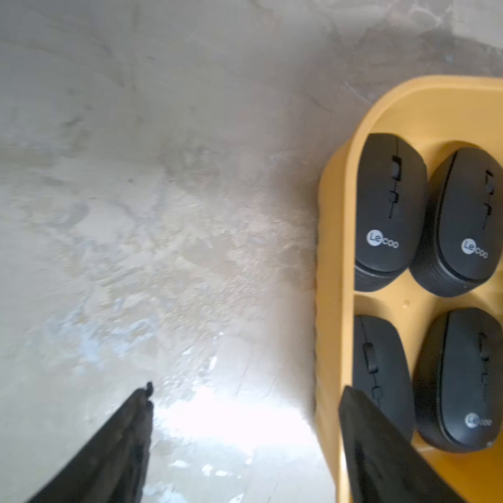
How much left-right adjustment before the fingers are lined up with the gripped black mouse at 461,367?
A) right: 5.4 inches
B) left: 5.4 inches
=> A
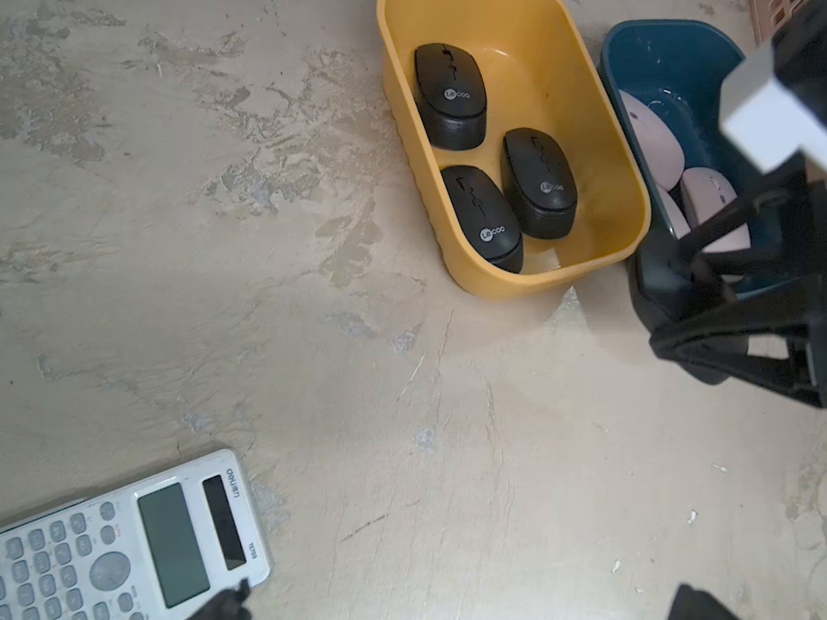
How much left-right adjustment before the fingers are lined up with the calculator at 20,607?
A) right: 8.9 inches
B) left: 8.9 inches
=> B
